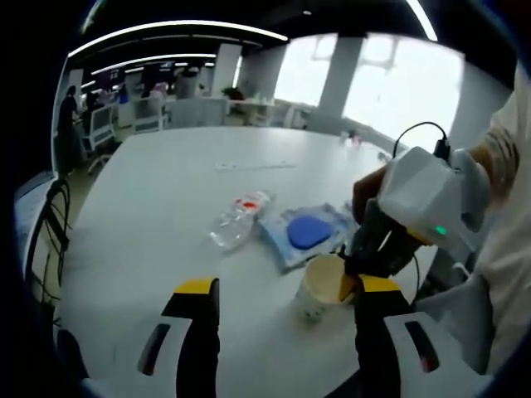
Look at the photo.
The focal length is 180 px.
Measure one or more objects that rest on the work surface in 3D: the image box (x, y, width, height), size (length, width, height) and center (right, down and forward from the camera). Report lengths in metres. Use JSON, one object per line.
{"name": "clear plastic bottle", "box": [209, 191, 66, 59], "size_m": [0.139, 0.052, 0.056], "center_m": [-0.036, 0.038, 0.326]}

